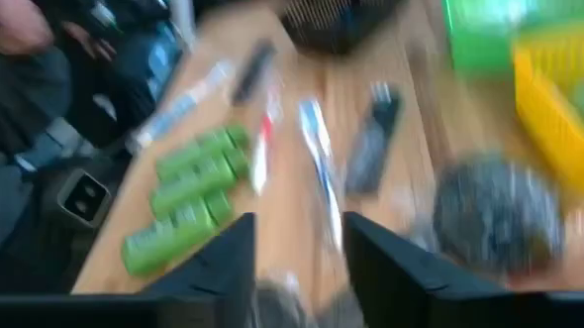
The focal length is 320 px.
Q: how far are the fingertips from the yellow basket at (549, 50) in centimetres?
24.7 cm from the fingertips.
